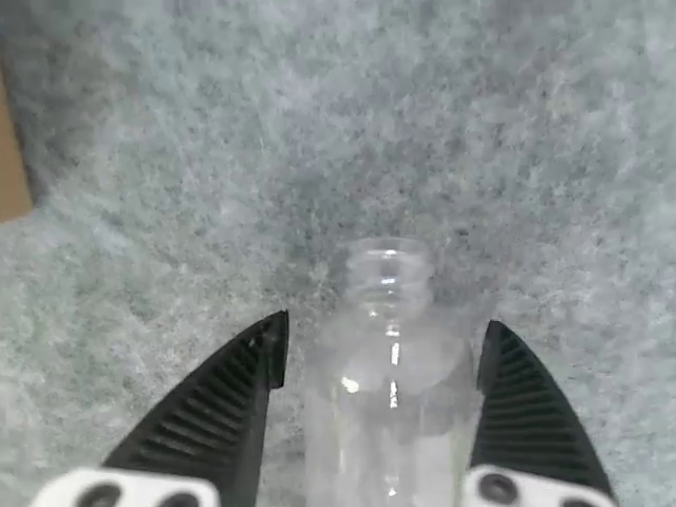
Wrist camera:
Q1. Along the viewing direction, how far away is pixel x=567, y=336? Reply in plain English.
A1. Roughly 14.2 cm.

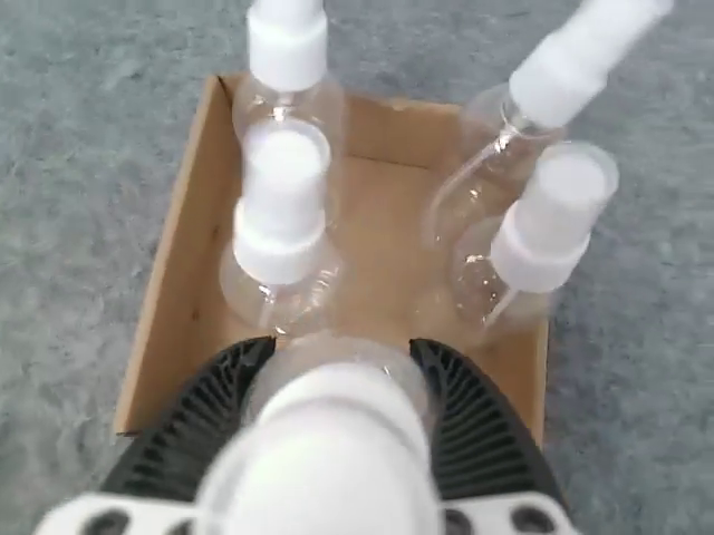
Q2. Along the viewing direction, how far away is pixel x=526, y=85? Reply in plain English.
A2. Roughly 16.2 cm.

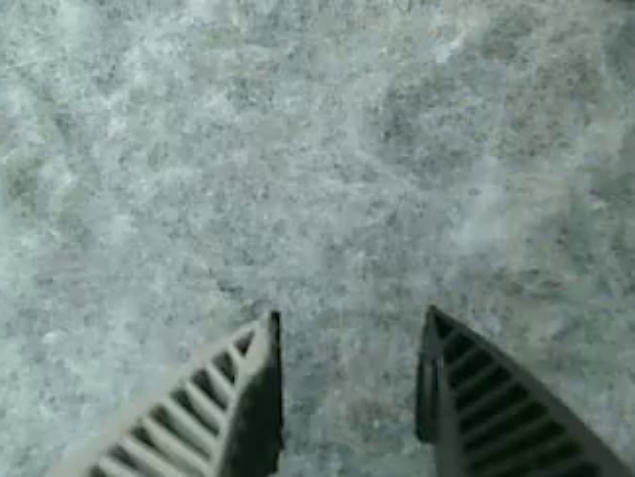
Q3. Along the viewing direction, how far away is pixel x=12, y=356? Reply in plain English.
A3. Roughly 15.0 cm.

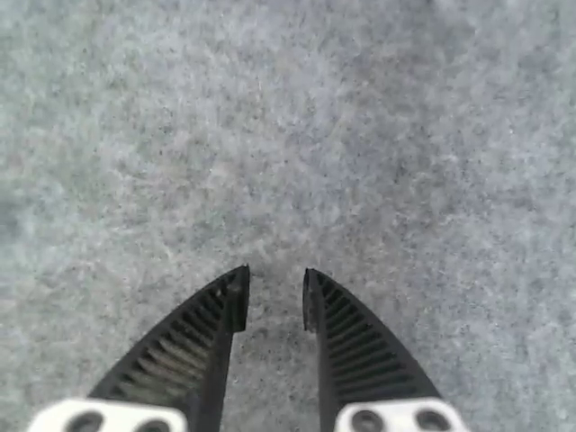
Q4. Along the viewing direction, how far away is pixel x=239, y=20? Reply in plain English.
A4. Roughly 14.1 cm.

